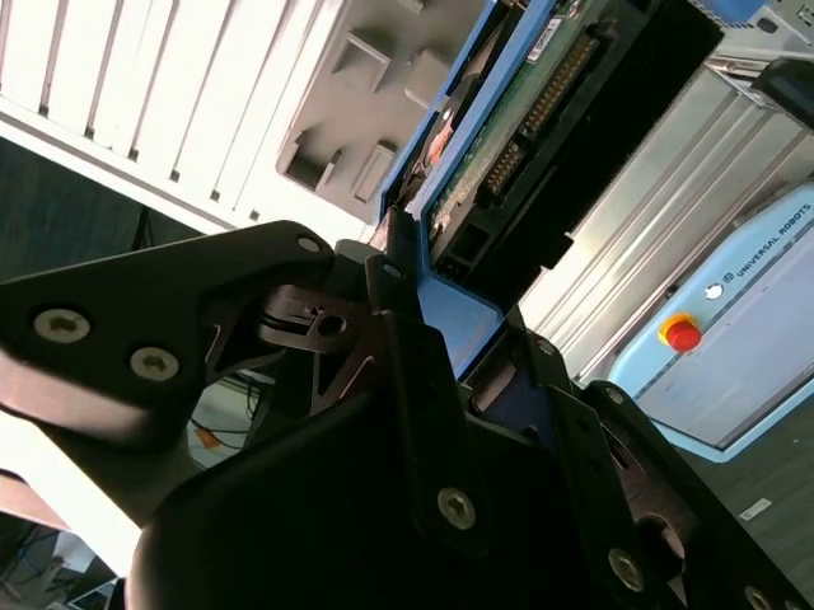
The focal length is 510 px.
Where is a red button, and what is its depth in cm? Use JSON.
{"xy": [682, 336], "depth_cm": 47.7}
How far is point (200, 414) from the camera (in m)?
1.516
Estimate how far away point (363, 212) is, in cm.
47.4
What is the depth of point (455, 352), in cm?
14.4
